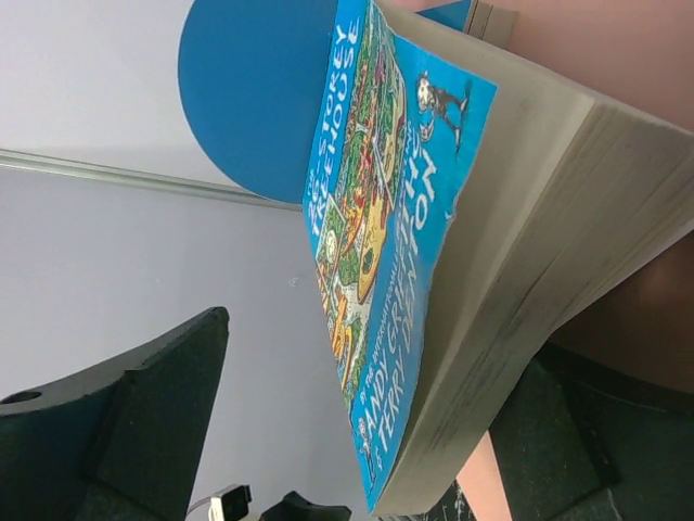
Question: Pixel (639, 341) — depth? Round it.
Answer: around 11cm

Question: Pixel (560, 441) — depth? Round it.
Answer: around 8cm

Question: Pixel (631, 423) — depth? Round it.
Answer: around 6cm

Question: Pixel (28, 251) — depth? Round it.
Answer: around 84cm

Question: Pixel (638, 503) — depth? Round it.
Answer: around 7cm

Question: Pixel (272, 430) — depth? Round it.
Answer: around 100cm

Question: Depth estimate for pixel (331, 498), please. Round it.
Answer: around 104cm

